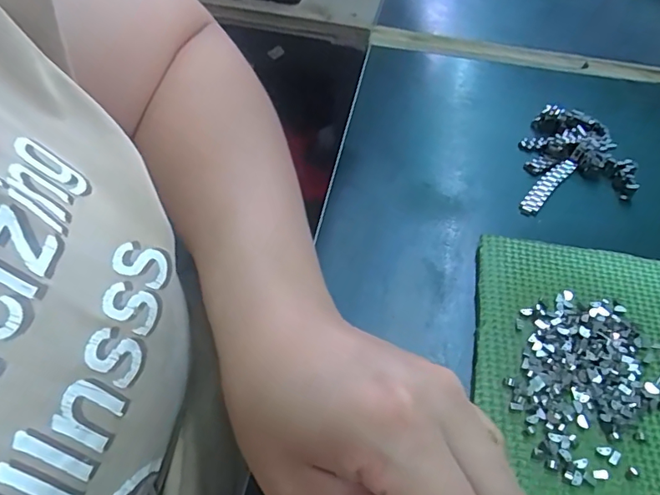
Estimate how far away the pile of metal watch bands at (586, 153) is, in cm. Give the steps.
Edge pixels: (523, 166), (637, 166)
Actual size ≈ 8.2 cm
Size in the image = 637 - 523 = 114 px
Focal length ≈ 500 px
Depth = focal length × actual size / size in the image = 500 × 8.2 / 114 = 36.0 cm
